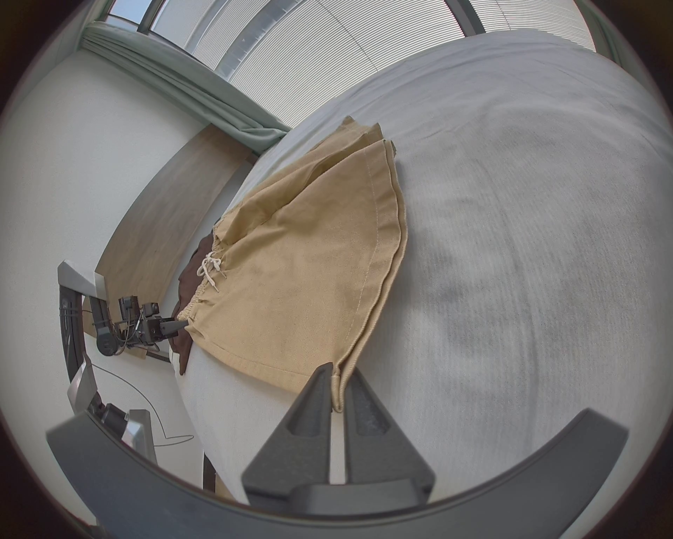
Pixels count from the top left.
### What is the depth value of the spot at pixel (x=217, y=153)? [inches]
Around 38 inches.

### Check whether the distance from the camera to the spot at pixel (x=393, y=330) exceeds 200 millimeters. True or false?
False.

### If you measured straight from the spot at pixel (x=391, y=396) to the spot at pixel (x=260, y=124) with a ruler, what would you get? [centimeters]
Around 146 centimeters.

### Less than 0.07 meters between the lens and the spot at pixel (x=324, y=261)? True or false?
False.

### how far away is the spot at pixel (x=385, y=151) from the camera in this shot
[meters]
Around 0.13 meters.

